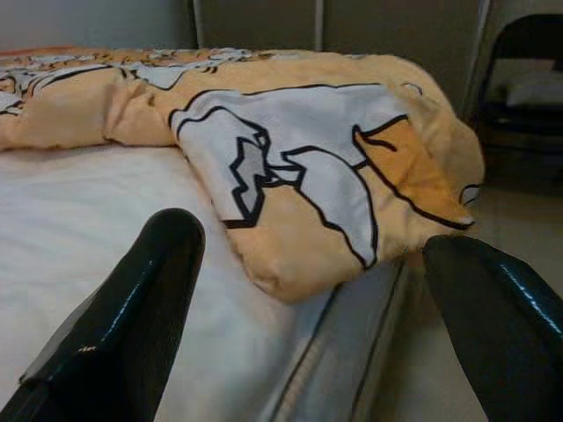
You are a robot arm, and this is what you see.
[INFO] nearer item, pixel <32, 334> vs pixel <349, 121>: pixel <32, 334>
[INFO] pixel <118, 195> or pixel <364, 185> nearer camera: pixel <118, 195>
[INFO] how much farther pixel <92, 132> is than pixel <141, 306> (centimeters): 23.8
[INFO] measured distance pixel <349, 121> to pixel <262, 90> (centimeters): 8.7
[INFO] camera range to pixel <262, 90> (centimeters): 33.5
